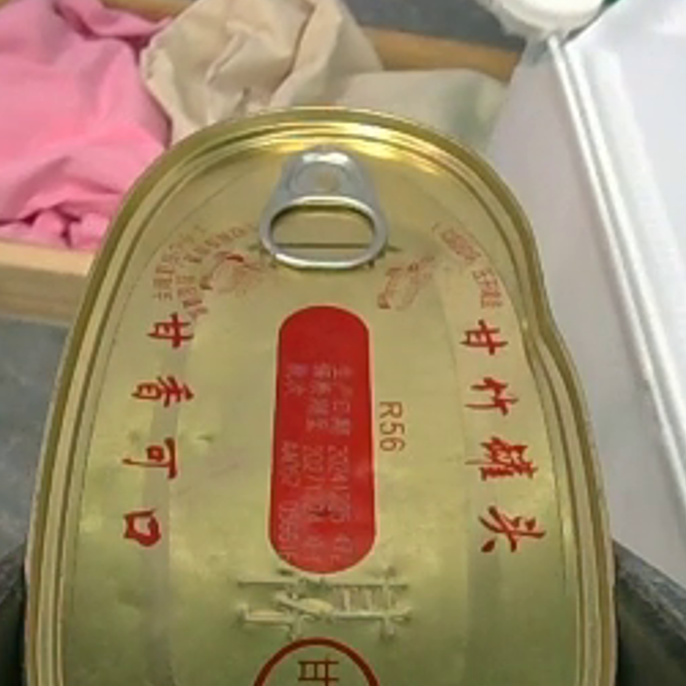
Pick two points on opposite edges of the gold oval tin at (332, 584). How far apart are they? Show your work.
Real size ≈ 6.5 cm
Edge pixels: (31, 584), (608, 584)
Size in pixels = 608 − 31 = 577 px
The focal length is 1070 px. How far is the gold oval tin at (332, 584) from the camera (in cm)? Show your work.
Depth = focal length × real size / size in pixels = 1070 × 6.5 / 577 = 12.1 cm
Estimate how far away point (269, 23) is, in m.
0.660
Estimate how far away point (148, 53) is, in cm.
64.7
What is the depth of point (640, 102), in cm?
31.9
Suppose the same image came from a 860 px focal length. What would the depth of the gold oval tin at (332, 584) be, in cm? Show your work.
Depth = focal length × real size / size in pixels = 860 × 6.5 / 577 = 9.7 cm
